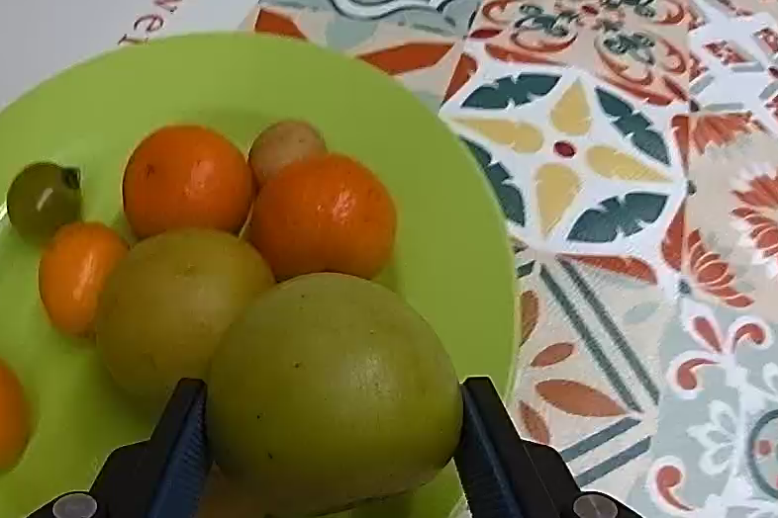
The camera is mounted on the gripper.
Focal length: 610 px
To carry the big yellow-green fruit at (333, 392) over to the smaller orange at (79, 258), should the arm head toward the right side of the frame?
No.
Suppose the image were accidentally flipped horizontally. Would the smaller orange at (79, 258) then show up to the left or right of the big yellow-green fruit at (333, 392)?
Right.
